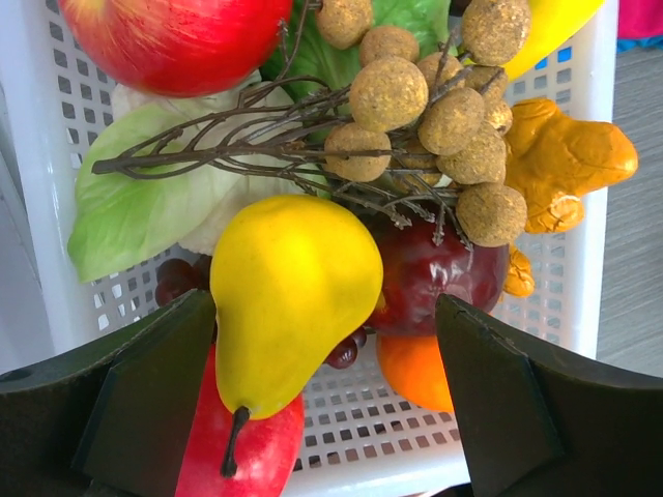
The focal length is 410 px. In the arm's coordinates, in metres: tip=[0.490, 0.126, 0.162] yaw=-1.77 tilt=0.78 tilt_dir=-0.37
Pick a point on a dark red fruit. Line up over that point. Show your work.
Dark red fruit: pixel (435, 274)
Where the gripper would land: (323, 300)
Gap right in the picture: about 0.053 m
Gap up in the picture: about 0.004 m
Picture right, in the arm's axes = (cos(yaw), sin(yaw)) = (cos(-1.77), sin(-1.77)) = (-0.198, -0.980)
Picture up, in the arm's axes = (-sin(yaw), cos(yaw)) = (0.980, -0.198)
Move = gap right * picture right + gap up * picture up = 0.053 * (-0.198, -0.980) + 0.004 * (0.980, -0.198) = (-0.007, -0.053) m
Goal = tip + move = (0.490, 0.126) + (-0.007, -0.053) = (0.483, 0.073) m
Distance to move = sqrt((-0.007)^2 + (-0.053)^2) = 0.053 m
Lined up before the move (within 0.02 m)? 0.053 >= 0.02, so no
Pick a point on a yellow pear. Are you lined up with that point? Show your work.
Yellow pear: pixel (295, 290)
Where the gripper would land: (323, 300)
Gap right in the picture: about -0.010 m
Gap up in the picture: about 0.006 m
Picture right, in the arm's axes = (cos(yaw), sin(yaw)) = (cos(-1.77), sin(-1.77)) = (-0.198, -0.980)
Picture up, in the arm's axes = (-sin(yaw), cos(yaw)) = (0.980, -0.198)
Move = gap right * picture right + gap up * picture up = -0.010 * (-0.198, -0.980) + 0.006 * (0.980, -0.198) = (0.008, 0.009) m
Goal = tip + move = (0.490, 0.126) + (0.008, 0.009) = (0.498, 0.135) m
Distance to move = sqrt(0.008^2 + 0.009^2) = 0.012 m
Lined up (within 0.02 m)? 0.012 < 0.02, so yes
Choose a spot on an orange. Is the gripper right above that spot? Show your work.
Orange: pixel (420, 373)
Where the gripper would land: (323, 300)
Gap right in the picture: about 0.066 m
Gap up in the picture: about -0.061 m
Picture right, in the arm's axes = (cos(yaw), sin(yaw)) = (cos(-1.77), sin(-1.77)) = (-0.198, -0.980)
Picture up, in the arm's axes = (-sin(yaw), cos(yaw)) = (0.980, -0.198)
Move = gap right * picture right + gap up * picture up = 0.066 * (-0.198, -0.980) + (-0.061) * (0.980, -0.198) = (-0.073, -0.053) m
Goal = tip + move = (0.490, 0.126) + (-0.073, -0.053) = (0.417, 0.073) m
Distance to move = sqrt((-0.073)^2 + (-0.053)^2) = 0.090 m
Lined up (within 0.02 m)? 0.090 >= 0.02, so no
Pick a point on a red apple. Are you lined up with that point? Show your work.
Red apple: pixel (243, 456)
Where the gripper would land: (323, 300)
Gap right in the picture: about -0.030 m
Gap up in the picture: about -0.059 m
Picture right, in the arm's axes = (cos(yaw), sin(yaw)) = (cos(-1.77), sin(-1.77)) = (-0.198, -0.980)
Picture up, in the arm's axes = (-sin(yaw), cos(yaw)) = (0.980, -0.198)
Move = gap right * picture right + gap up * picture up = -0.030 * (-0.198, -0.980) + (-0.059) * (0.980, -0.198) = (-0.052, 0.041) m
Goal = tip + move = (0.490, 0.126) + (-0.052, 0.041) = (0.438, 0.167) m
Distance to move = sqrt((-0.052)^2 + 0.041^2) = 0.066 m
Lined up (within 0.02 m)? 0.066 >= 0.02, so no
